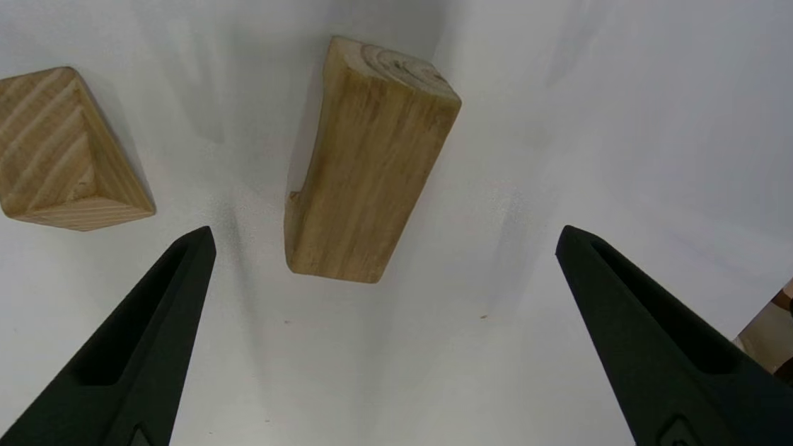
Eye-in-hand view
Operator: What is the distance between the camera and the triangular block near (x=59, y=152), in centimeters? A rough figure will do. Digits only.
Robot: 12
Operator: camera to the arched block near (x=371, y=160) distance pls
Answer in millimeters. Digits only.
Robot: 114
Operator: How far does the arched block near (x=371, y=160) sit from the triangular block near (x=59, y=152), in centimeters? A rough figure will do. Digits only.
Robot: 8
